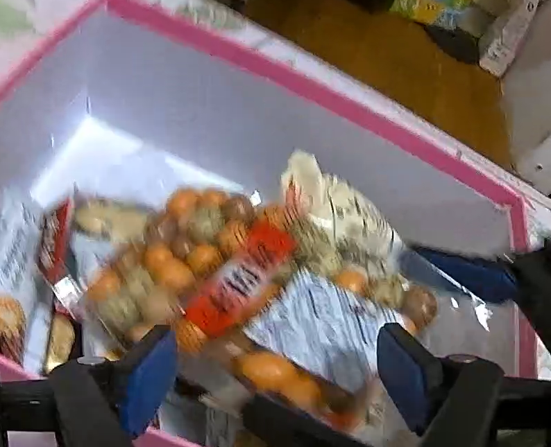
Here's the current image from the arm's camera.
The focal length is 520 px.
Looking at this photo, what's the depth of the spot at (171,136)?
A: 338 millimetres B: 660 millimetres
A: 338 millimetres
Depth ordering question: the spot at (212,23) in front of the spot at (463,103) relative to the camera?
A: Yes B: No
A: Yes
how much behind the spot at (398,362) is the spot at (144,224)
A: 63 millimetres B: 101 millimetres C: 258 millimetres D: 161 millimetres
D: 161 millimetres
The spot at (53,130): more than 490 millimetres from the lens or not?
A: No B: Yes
A: No
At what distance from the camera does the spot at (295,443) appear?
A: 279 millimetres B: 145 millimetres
B: 145 millimetres
